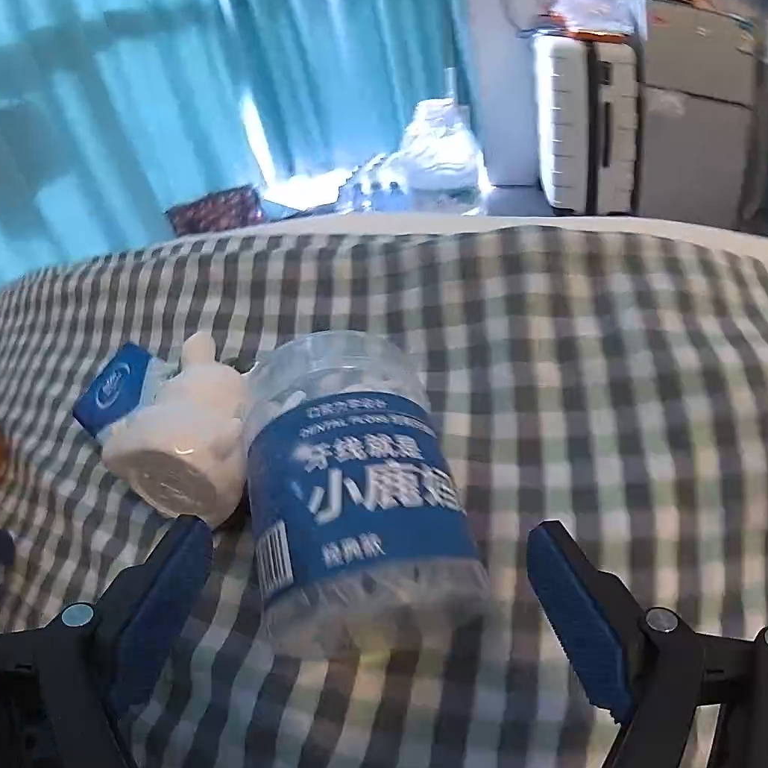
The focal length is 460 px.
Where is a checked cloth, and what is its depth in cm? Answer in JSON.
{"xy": [746, 437], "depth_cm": 12.2}
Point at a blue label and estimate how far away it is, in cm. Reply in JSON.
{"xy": [348, 477], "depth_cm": 10.7}
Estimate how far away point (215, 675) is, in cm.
12.8
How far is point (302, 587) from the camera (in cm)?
9.5
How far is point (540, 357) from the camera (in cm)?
17.0
